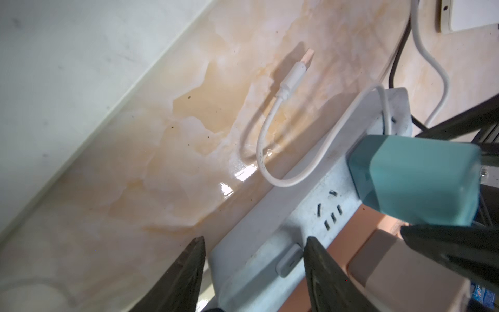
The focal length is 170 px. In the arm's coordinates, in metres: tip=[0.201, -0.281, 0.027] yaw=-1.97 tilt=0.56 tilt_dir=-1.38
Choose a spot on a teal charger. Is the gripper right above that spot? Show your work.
Teal charger: at (416, 178)
Where the gripper would land: (250, 250)
Offset right in the picture ≈ 0.064 m
Offset up in the picture ≈ 0.041 m
Picture right, in the arm's axes = (cos(yaw), sin(yaw)) = (cos(-1.97), sin(-1.97)) = (-0.389, -0.921)
Picture up, in the arm's axes = (-sin(yaw), cos(yaw)) = (0.921, -0.389)
Move = offset right × picture right + offset up × picture up = 0.064 × (-0.389, -0.921) + 0.041 × (0.921, -0.389) = (0.013, -0.075) m
Goal = tip + move = (0.201, -0.281) + (0.013, -0.075) = (0.214, -0.356) m
Distance to move = √(0.013² + (-0.075)²) = 0.076 m
Lined up (within 0.02 m)? 0.076 ≥ 0.02, so no
